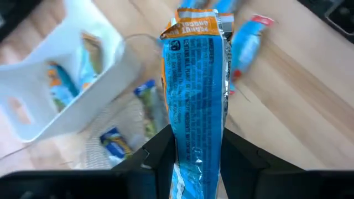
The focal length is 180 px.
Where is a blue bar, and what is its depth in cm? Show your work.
Location: (197, 94)
Opposite edges: (168, 104), (227, 100)
Size in pixels = √((227 - 168)² + (104 - 100)²) = 59 px
True size ≈ 2.8 cm
Distance = focal length · true size / size in pixels = 180 · 2.8 / 59 = 8.5 cm
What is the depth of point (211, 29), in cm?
7.8
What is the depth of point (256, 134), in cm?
25.0
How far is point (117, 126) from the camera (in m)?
0.287
